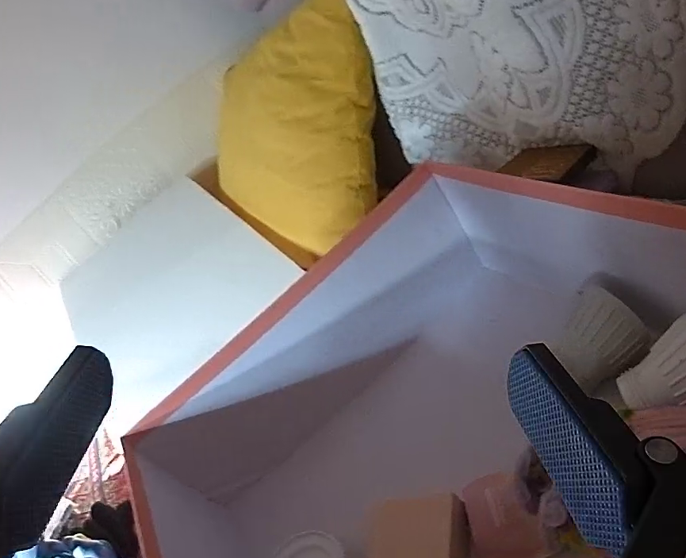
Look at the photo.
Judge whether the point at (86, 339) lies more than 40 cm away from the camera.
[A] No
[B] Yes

[B]

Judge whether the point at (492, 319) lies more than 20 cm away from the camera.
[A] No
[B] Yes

[B]

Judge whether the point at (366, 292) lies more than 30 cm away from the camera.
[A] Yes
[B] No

[A]

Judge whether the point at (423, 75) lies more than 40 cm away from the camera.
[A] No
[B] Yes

[B]

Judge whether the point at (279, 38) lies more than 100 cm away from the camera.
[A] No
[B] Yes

[A]

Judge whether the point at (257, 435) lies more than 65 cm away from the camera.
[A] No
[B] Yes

[A]

